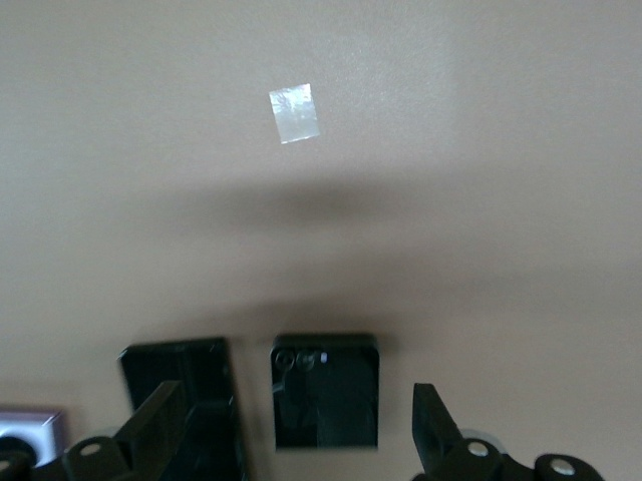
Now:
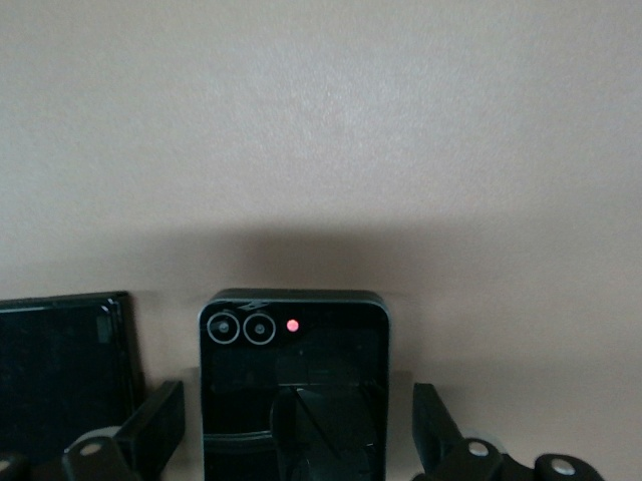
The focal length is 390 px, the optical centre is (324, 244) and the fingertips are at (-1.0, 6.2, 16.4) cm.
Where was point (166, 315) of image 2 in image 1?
[247, 352]
